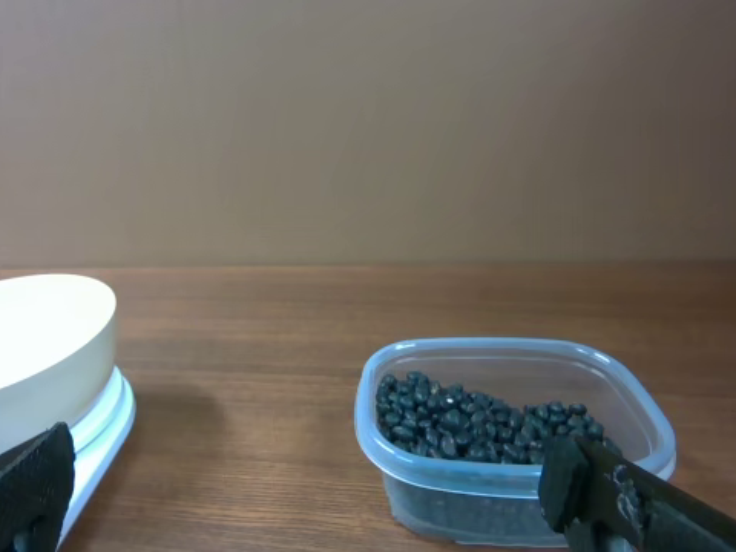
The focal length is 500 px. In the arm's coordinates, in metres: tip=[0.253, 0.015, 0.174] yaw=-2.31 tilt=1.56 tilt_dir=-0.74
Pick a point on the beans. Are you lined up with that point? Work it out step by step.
Beans: at (474, 422)
Spot straight below the gripper: below the image
Offset right in the image ~ 0.084 m
Offset up in the image ~ 0.153 m
Image right, in the arm's axes = (cos(yaw), sin(yaw)) = (cos(-2.31), sin(-2.31)) = (-0.674, -0.739)
Image up, in the arm's axes = (-sin(yaw), cos(yaw)) = (0.739, -0.674)
Move = offset right * image right + offset up * image up = 0.084 * (-0.674, -0.739) + 0.153 * (0.739, -0.674) = (0.056, -0.165) m
Target = tip + move = (0.253, 0.015) + (0.056, -0.165) = (0.309, -0.150) m
Length of the move = sqrt(0.056**2 + (-0.165)**2) = 0.174 m
Lined up (within 0.02 m)? 0.174 >= 0.02, so no
